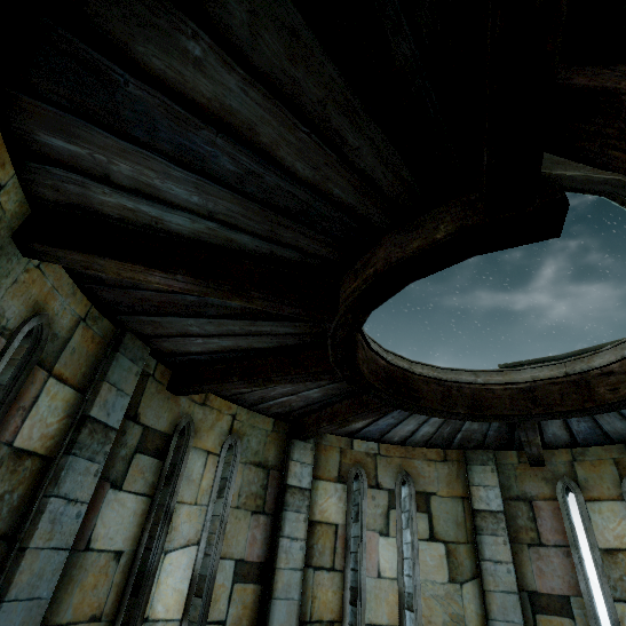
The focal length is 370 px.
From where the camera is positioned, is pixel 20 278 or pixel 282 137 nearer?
pixel 282 137

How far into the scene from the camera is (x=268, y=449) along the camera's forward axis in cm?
630

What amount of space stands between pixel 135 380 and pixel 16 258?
79.5 inches

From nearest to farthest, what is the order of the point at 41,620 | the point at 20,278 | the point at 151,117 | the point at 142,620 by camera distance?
the point at 151,117 → the point at 20,278 → the point at 41,620 → the point at 142,620

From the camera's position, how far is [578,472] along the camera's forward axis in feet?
20.2

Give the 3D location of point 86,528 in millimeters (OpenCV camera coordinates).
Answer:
(-2314, 2192, 3859)

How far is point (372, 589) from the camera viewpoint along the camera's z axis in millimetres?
5965

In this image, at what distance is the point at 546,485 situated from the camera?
6.32 metres

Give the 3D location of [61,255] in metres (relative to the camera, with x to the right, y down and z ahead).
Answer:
(-1.93, -0.44, 2.83)

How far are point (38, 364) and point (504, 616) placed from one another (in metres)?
7.11

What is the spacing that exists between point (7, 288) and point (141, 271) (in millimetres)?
986

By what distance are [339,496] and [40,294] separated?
553 cm

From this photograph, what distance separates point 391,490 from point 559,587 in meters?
2.73

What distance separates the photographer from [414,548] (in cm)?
629

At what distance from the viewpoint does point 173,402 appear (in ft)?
17.0

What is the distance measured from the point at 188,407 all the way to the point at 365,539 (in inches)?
147

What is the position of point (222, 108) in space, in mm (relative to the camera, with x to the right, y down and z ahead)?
(-504, -1148, 2021)

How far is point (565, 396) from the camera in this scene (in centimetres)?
439

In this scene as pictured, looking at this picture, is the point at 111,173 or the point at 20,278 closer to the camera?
the point at 111,173

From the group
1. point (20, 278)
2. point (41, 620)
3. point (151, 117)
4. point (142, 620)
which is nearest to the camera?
point (151, 117)

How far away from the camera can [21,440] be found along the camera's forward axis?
10.5 ft

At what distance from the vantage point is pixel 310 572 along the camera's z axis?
5.82m

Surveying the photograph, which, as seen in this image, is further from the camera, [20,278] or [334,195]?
[20,278]
